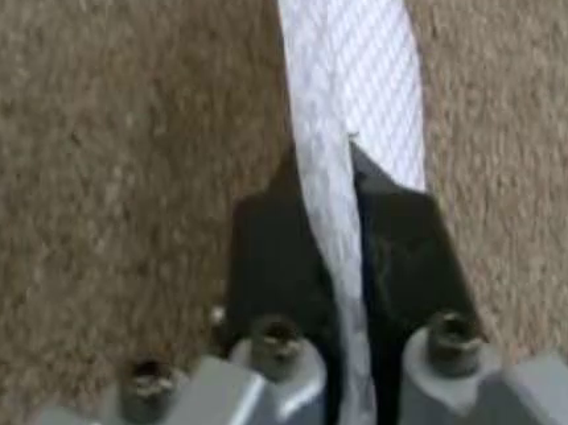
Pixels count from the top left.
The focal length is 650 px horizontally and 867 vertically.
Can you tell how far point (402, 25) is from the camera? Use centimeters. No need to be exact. around 17 centimeters
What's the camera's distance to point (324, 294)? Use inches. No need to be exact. around 4 inches
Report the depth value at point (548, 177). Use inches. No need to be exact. around 7 inches
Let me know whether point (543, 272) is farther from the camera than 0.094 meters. yes
